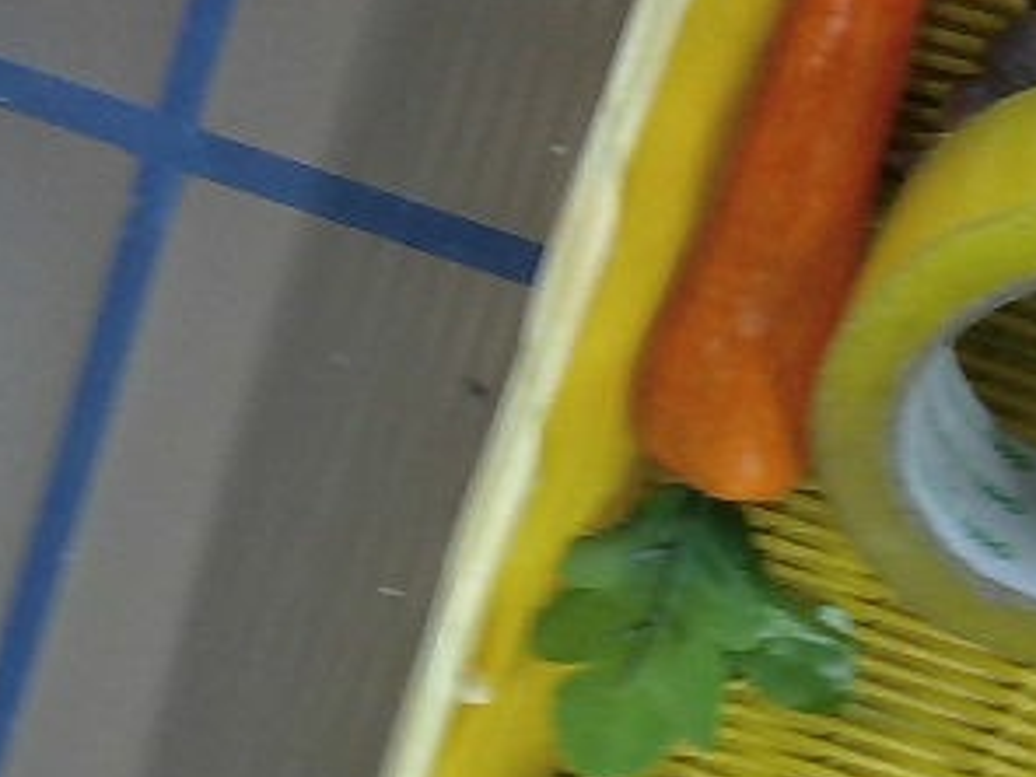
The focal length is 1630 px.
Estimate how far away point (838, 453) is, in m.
0.323
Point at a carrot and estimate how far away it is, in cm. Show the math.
Location: (740, 341)
Edge pixels: (738, 130), (881, 168)
Size in pixels = √((881 − 738)² + (168 − 130)²) = 148 px
Actual size ≈ 3.0 cm
Depth = focal length × actual size ÷ size in pixels = 1630 × 3.0 ÷ 148 = 33.0 cm
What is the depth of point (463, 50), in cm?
35.7
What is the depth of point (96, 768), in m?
0.396
